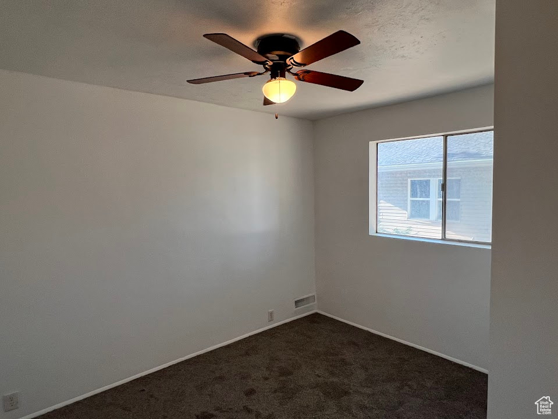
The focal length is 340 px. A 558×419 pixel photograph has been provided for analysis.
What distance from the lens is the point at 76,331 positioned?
267 centimetres

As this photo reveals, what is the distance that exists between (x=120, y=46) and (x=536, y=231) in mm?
2175

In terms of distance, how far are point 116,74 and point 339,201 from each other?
107 inches

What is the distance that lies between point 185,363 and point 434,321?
245 centimetres

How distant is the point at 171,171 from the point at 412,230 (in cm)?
253

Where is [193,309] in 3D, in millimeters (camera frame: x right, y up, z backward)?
(-846, -990, -3354)

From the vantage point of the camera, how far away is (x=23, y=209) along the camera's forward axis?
2420 millimetres

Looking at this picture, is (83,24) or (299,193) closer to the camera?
(83,24)

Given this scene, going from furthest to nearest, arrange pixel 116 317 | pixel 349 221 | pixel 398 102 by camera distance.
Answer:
pixel 349 221, pixel 398 102, pixel 116 317

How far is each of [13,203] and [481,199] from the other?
372 cm

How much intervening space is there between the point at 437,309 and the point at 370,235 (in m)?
1.00

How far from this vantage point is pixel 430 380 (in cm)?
289

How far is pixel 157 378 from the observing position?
2.98m

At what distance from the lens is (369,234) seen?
3.87 meters

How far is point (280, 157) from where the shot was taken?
4.05 meters

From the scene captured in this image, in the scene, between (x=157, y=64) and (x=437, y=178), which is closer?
(x=157, y=64)

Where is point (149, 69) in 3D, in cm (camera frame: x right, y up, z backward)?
(-89, 97, -233)

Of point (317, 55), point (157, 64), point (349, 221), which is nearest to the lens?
point (317, 55)

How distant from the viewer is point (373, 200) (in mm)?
3912

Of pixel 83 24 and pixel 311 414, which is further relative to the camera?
pixel 311 414

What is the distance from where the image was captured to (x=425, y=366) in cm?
310

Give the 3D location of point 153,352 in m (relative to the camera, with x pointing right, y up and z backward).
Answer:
(-1.14, -1.30, -3.10)

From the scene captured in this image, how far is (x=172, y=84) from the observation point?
272cm
